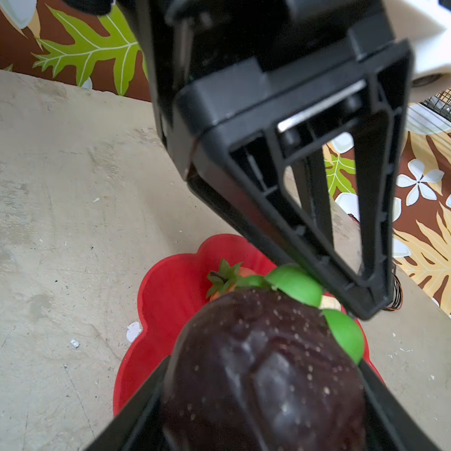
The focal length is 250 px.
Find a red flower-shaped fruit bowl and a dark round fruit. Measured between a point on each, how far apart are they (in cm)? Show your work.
Red flower-shaped fruit bowl: at (174, 287), depth ≈ 23.9 cm
Dark round fruit: at (262, 384), depth ≈ 5.9 cm
Difference in the image plane ≈ 8.2 cm
Depth difference = 23.9 - 5.9 = 18.0 cm
Total distance = √(difference in the image plane² + depth difference²) = √(8.2² + 18.0²) = 19.8 cm
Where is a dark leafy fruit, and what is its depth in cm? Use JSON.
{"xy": [350, 331], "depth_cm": 7.9}
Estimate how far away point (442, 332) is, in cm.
49.2
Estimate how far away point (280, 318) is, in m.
0.071
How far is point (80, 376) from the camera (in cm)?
18.9
